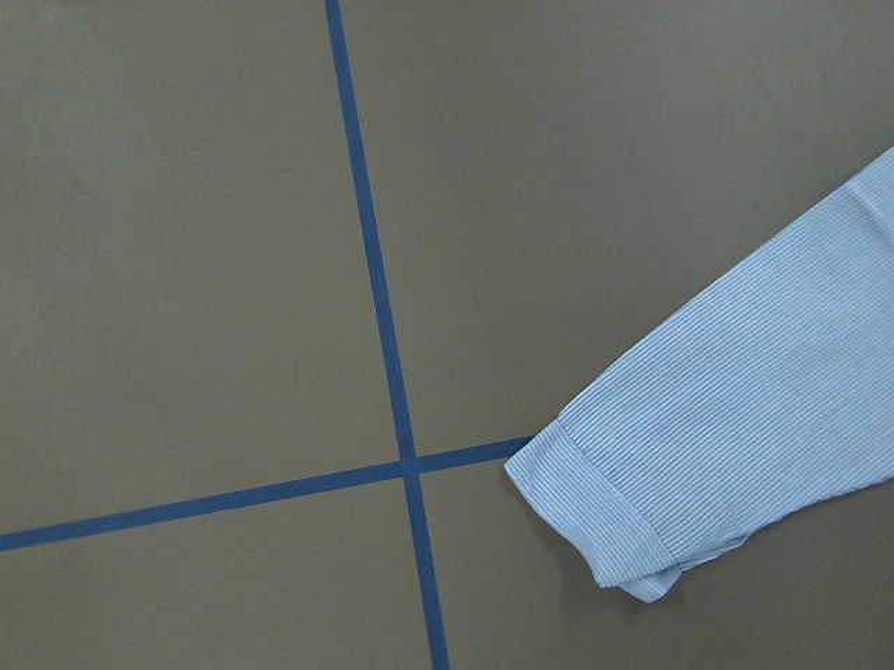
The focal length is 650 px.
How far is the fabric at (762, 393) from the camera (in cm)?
38.3
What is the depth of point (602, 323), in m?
0.41
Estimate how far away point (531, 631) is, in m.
0.38
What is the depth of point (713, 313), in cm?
40.7
